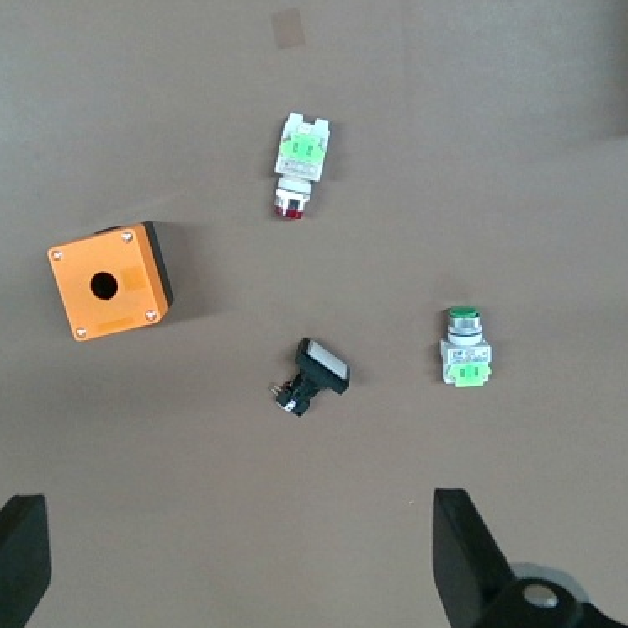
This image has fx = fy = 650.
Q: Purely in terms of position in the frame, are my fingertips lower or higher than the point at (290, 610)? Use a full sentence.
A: In the frame, the fingertips appear higher than the point at (290, 610).
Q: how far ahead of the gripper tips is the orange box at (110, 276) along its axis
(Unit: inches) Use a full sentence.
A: Looking down the gripper's axis, the fingertips are behind the orange box at (110, 276) by 14 in.
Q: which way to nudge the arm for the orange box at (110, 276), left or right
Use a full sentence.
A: Aligning the TCP with the orange box at (110, 276) requires a shift to the left.
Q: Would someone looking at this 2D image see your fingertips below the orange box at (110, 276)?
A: Yes.
